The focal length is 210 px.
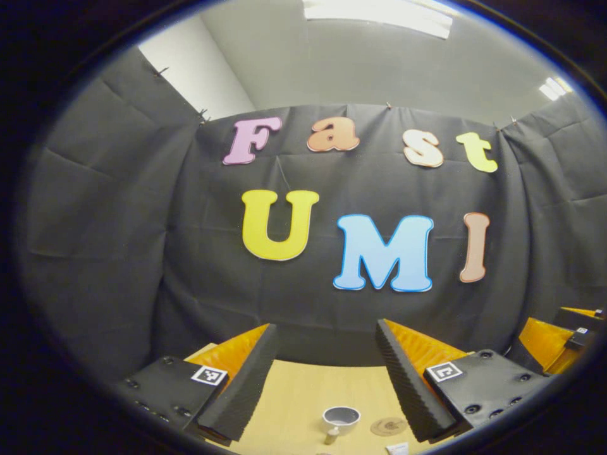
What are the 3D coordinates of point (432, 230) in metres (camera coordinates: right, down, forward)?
(0.509, 0.012, 0.680)

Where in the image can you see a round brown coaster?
[387, 426]

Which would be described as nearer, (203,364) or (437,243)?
(203,364)

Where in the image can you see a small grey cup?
(341,417)

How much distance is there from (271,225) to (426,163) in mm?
782

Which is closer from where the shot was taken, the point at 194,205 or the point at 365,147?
the point at 365,147

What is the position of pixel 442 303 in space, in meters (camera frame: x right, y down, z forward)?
(0.563, 0.355, 0.621)

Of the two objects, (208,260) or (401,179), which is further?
(208,260)

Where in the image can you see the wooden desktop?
(301,395)

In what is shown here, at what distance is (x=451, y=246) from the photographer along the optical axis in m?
0.651

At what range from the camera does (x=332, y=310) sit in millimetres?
711

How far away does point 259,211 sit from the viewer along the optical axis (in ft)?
2.824

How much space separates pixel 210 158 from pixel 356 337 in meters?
1.259

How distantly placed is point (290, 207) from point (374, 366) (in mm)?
868

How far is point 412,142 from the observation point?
81.4cm

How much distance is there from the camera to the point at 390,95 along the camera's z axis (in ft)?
6.256

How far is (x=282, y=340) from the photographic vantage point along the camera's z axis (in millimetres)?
719

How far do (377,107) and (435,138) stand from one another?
0.397 m

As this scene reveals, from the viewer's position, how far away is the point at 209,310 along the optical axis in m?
0.808

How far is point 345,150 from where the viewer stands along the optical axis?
876 mm
